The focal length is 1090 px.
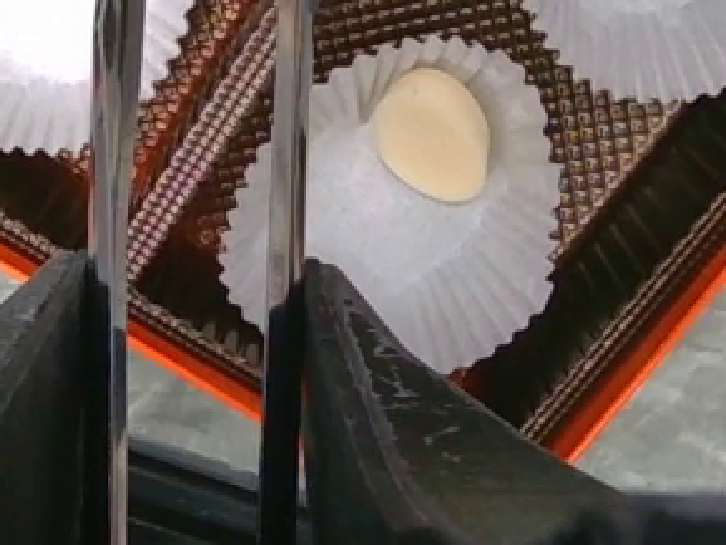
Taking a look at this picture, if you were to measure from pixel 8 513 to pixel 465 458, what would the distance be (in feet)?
0.12

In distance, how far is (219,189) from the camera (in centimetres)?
24.9

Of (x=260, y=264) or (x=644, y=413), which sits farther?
(x=644, y=413)

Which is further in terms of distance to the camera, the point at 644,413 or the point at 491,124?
the point at 644,413

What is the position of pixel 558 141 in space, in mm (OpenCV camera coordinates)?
(47, -33, 271)

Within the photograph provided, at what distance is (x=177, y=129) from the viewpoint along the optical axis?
0.25 m

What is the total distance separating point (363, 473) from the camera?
0.261ft

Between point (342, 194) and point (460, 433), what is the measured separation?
0.19 meters

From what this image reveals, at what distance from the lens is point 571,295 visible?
273mm

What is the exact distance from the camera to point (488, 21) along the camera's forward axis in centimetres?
25.6

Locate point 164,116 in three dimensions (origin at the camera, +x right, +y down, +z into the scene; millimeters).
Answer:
(-49, -38, 258)

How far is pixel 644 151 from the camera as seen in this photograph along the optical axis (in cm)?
27.3

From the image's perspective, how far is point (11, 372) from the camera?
0.318 ft

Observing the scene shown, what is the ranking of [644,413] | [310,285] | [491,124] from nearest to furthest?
1. [310,285]
2. [491,124]
3. [644,413]

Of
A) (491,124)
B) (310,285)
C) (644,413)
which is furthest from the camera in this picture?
(644,413)

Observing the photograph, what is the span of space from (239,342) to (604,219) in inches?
3.73

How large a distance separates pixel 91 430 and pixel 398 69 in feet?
0.46

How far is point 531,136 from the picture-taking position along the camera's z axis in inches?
10.04

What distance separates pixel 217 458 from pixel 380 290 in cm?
7.9

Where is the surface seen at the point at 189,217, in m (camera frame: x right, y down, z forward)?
(-0.041, -0.013, 0.249)

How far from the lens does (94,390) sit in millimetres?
132

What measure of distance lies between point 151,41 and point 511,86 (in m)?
0.08
